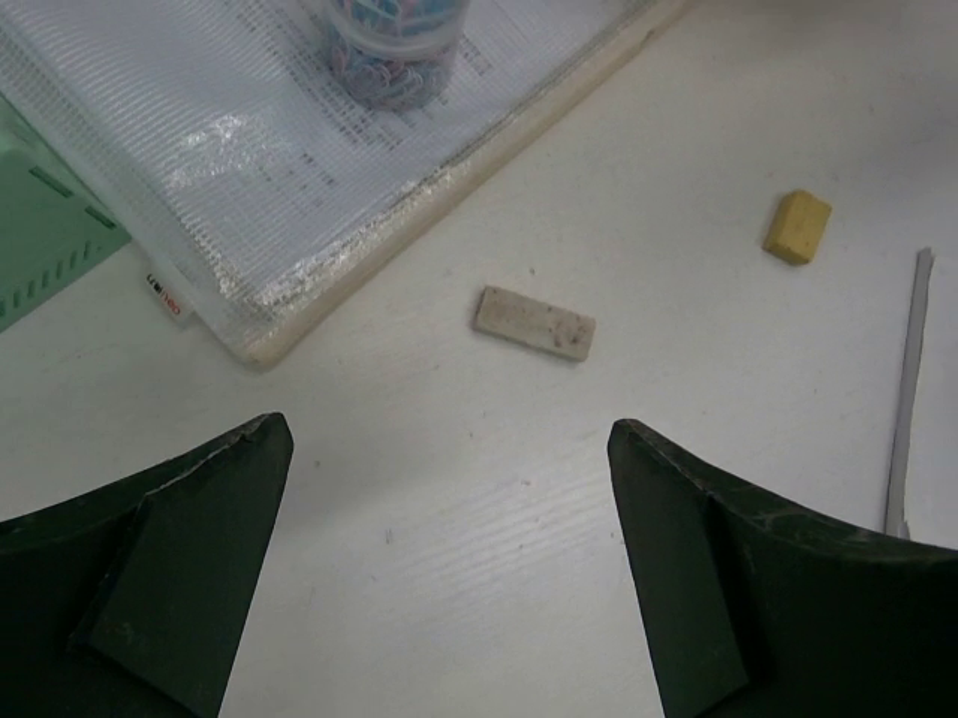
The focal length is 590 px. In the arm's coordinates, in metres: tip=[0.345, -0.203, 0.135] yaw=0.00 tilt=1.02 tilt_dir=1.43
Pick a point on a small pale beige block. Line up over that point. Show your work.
Small pale beige block: at (506, 314)
Where the gripper would land: (401, 433)
Gap right in the image ≈ 0.045 m
Gap up in the image ≈ 0.053 m
Image right, in the arm's axes = (cos(yaw), sin(yaw)) = (cos(0.00), sin(0.00)) = (1.000, 0.000)
Image up, in the arm's axes = (-sin(yaw), cos(yaw)) = (0.000, 1.000)
Move = gap right × image right + gap up × image up = 0.045 × (1.000, 0.000) + 0.053 × (0.000, 1.000) = (0.045, 0.053) m
Target = tip + move = (0.345, -0.203) + (0.045, 0.053) = (0.390, -0.150) m
Distance to move = √(0.045² + 0.053²) = 0.070 m
Lined up to begin with (within 0.02 m)? 0.070 ≥ 0.02, so no
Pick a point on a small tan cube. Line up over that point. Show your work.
Small tan cube: at (797, 232)
Where the gripper would land: (401, 433)
Gap right in the image ≈ 0.195 m
Gap up in the image ≈ 0.100 m
Image right, in the arm's axes = (cos(yaw), sin(yaw)) = (cos(0.00), sin(0.00)) = (1.000, 0.000)
Image up, in the arm's axes = (-sin(yaw), cos(yaw)) = (0.000, 1.000)
Move = gap right × image right + gap up × image up = 0.195 × (1.000, 0.000) + 0.100 × (0.000, 1.000) = (0.195, 0.100) m
Target = tip + move = (0.345, -0.203) + (0.195, 0.100) = (0.540, -0.103) m
Distance to move = √(0.195² + 0.100²) = 0.219 m
Lined up to begin with (within 0.02 m)? 0.219 ≥ 0.02, so no
